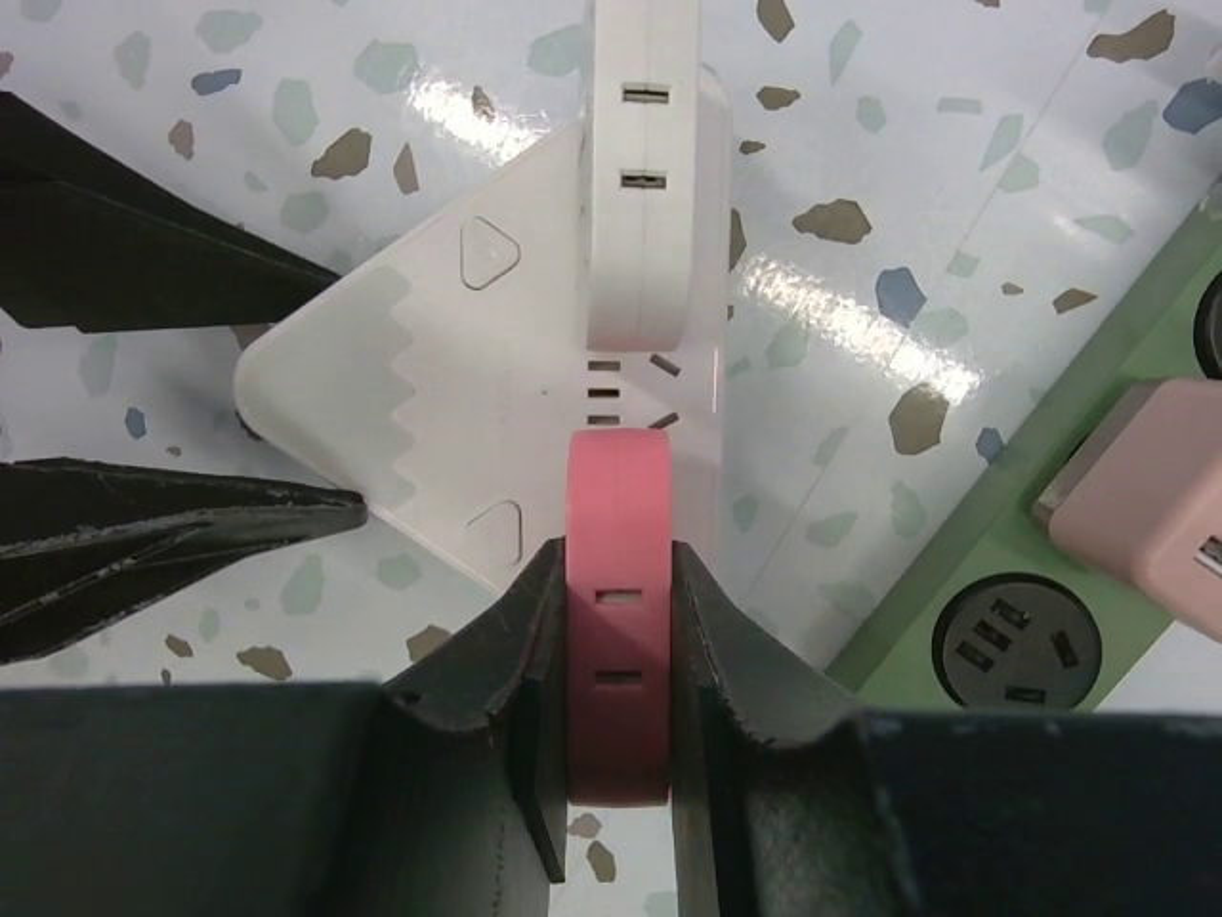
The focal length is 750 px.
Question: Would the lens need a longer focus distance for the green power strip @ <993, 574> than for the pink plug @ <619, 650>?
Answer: yes

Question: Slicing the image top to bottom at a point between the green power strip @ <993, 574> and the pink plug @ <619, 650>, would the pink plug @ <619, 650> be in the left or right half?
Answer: left

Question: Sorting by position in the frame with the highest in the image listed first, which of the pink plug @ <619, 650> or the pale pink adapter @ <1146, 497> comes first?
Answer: the pale pink adapter

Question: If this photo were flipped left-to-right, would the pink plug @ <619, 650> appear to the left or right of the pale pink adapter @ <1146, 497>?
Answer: right

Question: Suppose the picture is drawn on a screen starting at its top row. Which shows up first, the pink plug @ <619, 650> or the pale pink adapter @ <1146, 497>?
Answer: the pale pink adapter

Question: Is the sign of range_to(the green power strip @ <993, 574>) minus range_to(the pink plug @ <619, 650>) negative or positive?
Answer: positive

